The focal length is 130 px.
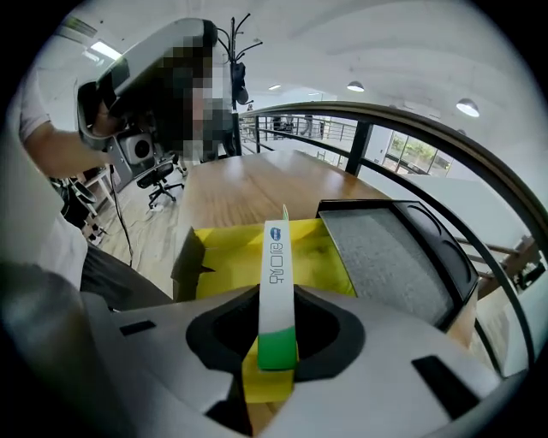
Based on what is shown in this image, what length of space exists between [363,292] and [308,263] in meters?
0.10

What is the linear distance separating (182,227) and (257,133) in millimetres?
1646

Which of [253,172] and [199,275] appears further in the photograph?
[253,172]

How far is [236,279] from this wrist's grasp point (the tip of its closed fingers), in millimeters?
84

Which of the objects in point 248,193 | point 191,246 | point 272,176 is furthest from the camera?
point 272,176

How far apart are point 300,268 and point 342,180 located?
382mm

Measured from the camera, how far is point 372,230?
15.7 centimetres

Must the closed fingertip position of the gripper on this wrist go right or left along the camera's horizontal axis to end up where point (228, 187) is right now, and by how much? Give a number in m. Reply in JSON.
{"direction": "left", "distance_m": 0.141}

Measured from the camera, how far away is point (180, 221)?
27.3cm

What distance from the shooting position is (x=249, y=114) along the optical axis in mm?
1423

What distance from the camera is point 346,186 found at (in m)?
0.39

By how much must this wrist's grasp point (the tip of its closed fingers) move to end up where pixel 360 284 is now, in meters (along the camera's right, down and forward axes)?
(0.090, 0.006, 0.000)

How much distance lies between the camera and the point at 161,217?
1385mm

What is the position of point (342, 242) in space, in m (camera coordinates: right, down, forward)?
(0.079, 0.023, 0.145)

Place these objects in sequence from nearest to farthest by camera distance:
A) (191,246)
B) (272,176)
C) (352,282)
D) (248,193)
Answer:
(352,282) → (191,246) → (248,193) → (272,176)

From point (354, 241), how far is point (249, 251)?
151 mm

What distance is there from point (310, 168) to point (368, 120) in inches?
12.47

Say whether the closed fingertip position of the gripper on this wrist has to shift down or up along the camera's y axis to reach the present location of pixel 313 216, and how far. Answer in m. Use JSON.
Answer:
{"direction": "up", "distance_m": 0.070}

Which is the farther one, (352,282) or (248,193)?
(248,193)

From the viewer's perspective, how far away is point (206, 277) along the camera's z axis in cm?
16.9

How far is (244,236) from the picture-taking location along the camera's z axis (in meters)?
0.20

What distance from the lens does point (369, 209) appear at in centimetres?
19.2

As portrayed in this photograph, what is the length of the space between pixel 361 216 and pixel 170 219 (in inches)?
73.86

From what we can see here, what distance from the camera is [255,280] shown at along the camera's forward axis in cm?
17.0

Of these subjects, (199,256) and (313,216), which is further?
(313,216)

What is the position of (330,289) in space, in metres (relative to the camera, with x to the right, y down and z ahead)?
(0.075, 0.091, 0.159)

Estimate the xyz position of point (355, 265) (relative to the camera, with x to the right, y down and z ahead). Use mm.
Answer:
(85, 45, 122)
